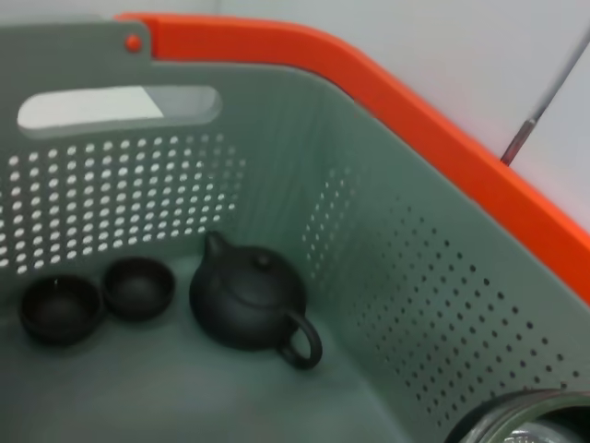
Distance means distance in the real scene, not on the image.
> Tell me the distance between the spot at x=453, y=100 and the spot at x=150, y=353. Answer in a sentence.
My estimate is 0.245 metres.
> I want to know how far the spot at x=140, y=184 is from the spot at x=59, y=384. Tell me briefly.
Roughly 0.129 metres.
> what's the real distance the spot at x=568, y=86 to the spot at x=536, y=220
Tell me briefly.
Estimated: 0.065 metres.
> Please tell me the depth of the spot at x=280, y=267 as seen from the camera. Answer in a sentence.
I'd say 0.386 metres.
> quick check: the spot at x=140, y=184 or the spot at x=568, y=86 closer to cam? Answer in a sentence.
It's the spot at x=568, y=86.
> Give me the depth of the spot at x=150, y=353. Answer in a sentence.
It's roughly 0.362 metres from the lens.
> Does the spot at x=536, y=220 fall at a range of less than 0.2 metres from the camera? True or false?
False
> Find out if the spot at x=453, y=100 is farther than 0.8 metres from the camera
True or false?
False
